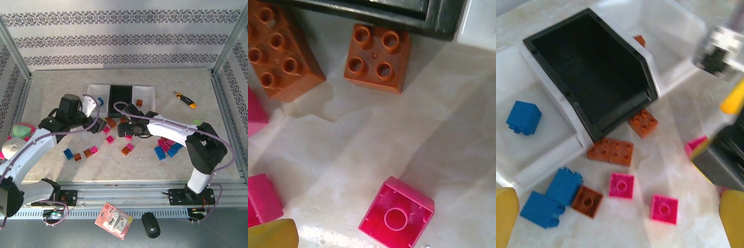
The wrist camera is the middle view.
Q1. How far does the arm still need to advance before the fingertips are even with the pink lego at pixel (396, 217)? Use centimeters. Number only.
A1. 2.9

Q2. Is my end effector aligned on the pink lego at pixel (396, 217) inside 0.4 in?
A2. No

